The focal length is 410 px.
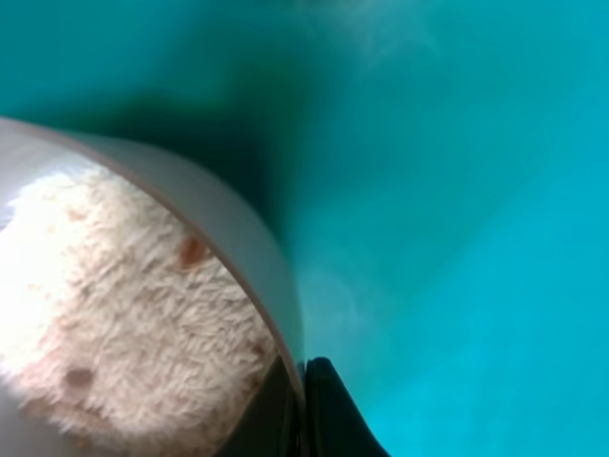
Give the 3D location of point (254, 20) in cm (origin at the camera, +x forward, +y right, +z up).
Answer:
(11.5, -1.4, 5.8)

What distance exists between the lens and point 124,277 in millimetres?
122

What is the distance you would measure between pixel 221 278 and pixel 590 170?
124mm

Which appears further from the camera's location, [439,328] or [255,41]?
[439,328]

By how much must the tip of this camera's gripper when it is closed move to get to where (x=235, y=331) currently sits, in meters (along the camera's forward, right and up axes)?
(0.031, -0.020, 0.002)

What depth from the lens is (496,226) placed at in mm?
141

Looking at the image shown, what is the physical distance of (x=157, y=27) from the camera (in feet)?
0.377

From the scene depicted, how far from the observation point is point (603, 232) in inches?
5.65

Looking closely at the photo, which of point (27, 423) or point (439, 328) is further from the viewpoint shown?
point (439, 328)

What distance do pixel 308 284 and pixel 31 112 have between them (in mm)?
102

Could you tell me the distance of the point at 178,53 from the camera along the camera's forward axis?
0.118 meters

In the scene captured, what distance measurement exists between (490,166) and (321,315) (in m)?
0.077

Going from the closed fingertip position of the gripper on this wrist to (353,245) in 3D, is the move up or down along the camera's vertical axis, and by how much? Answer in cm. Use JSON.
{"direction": "up", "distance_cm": 2.8}

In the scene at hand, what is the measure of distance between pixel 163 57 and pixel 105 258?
0.061m

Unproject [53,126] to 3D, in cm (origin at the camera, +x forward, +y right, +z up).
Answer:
(12.3, -7.5, 3.1)

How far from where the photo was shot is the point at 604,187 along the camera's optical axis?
137 mm

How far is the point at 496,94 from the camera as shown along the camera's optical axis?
4.92 inches

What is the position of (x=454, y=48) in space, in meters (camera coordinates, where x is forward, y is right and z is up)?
(0.120, 0.044, 0.052)

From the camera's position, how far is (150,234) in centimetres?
12.1

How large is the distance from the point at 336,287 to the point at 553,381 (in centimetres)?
10.1

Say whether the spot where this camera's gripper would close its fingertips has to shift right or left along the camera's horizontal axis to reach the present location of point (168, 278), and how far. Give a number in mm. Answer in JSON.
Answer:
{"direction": "left", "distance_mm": 39}

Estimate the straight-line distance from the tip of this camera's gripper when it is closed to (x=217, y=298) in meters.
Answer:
0.040

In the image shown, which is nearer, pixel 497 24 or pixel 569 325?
pixel 497 24

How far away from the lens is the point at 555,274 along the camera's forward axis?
14.9 centimetres

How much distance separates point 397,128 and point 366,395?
0.346ft
